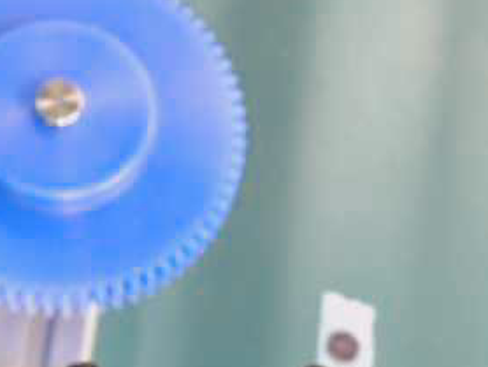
- range to the shaft: 27 cm.
